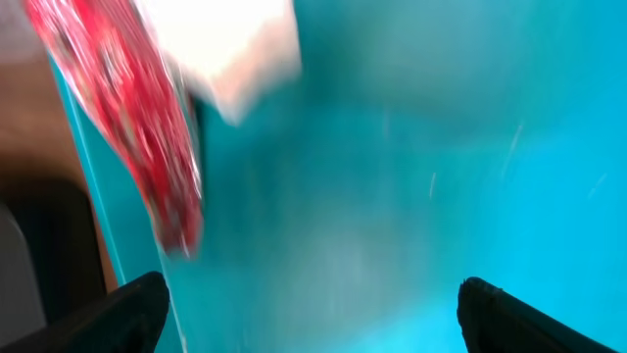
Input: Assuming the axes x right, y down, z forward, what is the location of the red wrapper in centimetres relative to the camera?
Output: (-6.8, -3.0, 11.8)
